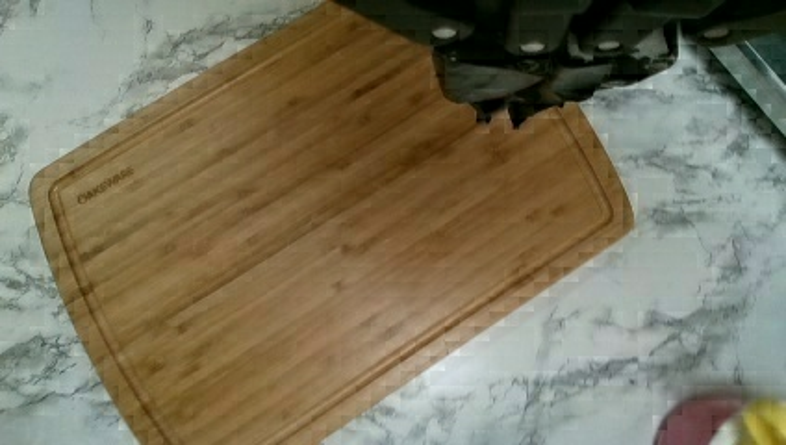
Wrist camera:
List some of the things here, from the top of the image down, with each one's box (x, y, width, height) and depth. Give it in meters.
- wooden cutting board: [32, 4, 600, 441], 0.443 m
- pink bowl: [654, 395, 89, 50], 0.401 m

